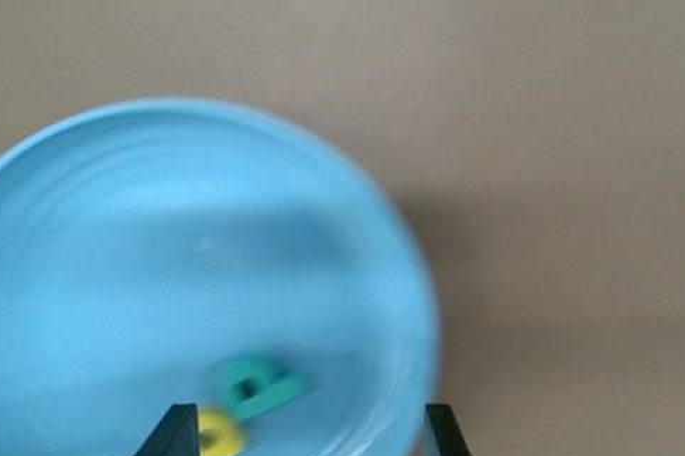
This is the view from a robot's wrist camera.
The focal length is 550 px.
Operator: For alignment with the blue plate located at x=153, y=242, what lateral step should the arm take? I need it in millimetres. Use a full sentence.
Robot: The left/right displacement of the blue plate relative to the tool tip is 69 mm to the left.
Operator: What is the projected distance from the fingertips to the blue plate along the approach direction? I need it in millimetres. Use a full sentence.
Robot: Measured along the approach axis, the fingertips are short of the blue plate by 65 mm.
